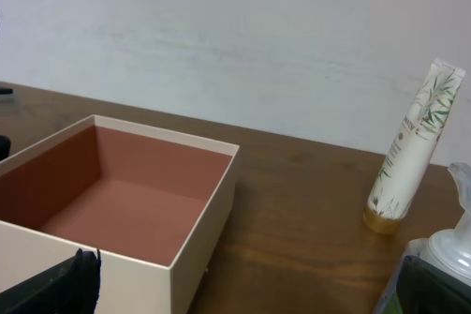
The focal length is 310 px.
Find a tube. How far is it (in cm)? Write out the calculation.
Location: (401, 173)
Opposite edges: (375, 231), (448, 64)
Size in pixels = √((448 - 375)² + (231 - 64)²) = 182 px
Physical size ≈ 20.4 cm
Distance from the camera = focal length × physical size / size in pixels = 310 × 20.4 / 182 = 34.7 cm
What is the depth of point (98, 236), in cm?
32.3
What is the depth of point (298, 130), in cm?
59.8
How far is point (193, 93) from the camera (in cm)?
60.3
